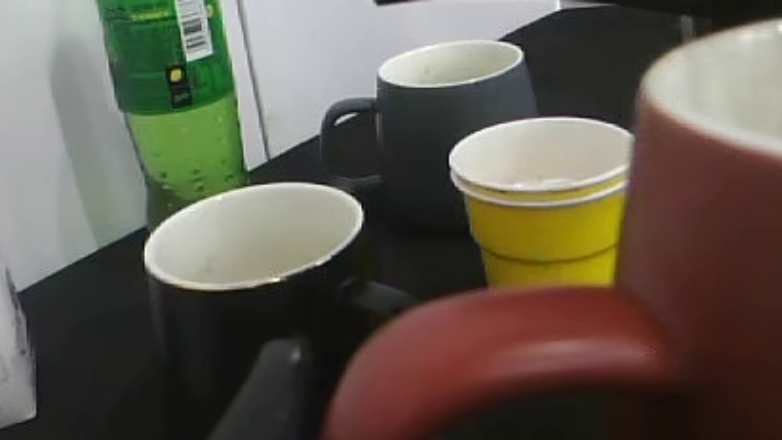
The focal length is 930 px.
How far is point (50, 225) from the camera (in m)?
0.52
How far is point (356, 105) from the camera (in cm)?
51.7
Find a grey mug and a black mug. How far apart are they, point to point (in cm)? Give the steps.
Grey mug: pixel (444, 92), depth ~ 46.0 cm
Black mug: pixel (233, 244), depth ~ 36.7 cm
Difference in the image plane ~ 11.6 cm
Depth difference = 46.0 - 36.7 = 9.3 cm
Total distance = sqrt(difference in the image plane**2 + depth difference**2) = sqrt(11.6**2 + 9.3**2) = 14.9 cm
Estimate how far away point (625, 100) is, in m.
0.62
